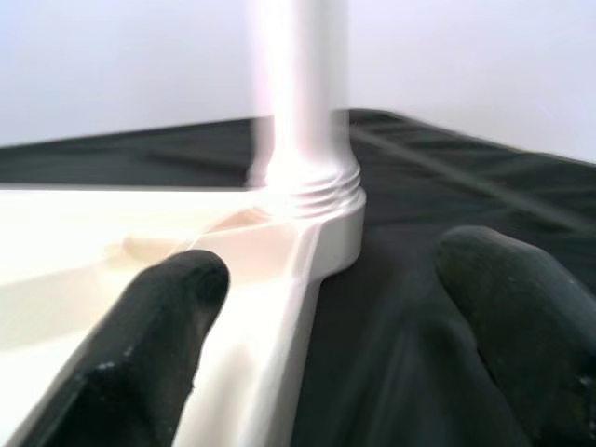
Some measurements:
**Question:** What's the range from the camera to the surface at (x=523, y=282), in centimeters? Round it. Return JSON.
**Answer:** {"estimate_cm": 7}

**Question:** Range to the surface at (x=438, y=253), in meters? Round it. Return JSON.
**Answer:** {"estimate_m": 0.10}

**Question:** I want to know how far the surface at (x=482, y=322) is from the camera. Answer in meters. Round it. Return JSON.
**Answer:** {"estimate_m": 0.08}

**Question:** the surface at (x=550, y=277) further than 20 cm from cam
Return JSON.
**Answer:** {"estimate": false}

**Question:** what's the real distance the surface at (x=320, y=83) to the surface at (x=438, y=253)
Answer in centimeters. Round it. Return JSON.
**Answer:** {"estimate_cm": 9}

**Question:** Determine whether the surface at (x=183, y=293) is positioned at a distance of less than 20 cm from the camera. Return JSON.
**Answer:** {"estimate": true}

